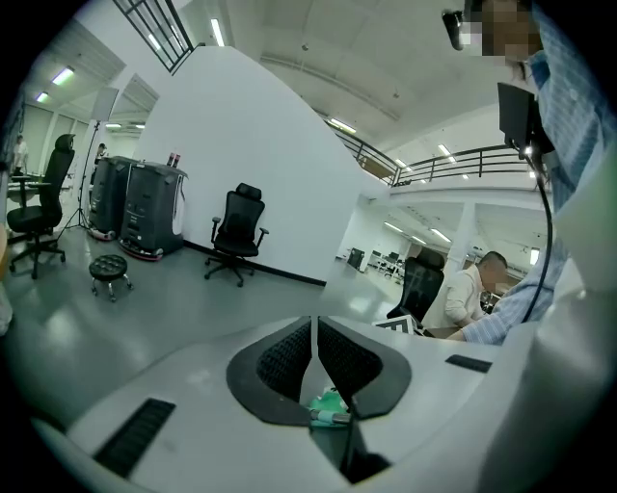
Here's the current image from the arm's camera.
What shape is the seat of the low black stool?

The stool's seat is round.

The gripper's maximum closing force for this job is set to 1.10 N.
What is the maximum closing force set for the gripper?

The maximum closing force is set to 1.10 N.

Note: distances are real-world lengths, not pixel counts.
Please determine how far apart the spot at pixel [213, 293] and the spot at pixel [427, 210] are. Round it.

18 ft or so.

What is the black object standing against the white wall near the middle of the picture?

It is a black office chair with a headrest and armrests.

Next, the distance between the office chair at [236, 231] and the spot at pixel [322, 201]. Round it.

It's about 4 ft.

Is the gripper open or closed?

Nearly closed

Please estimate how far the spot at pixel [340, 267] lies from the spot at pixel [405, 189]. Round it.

Close to 10 ft.

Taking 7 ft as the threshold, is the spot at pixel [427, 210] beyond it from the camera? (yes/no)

Yes

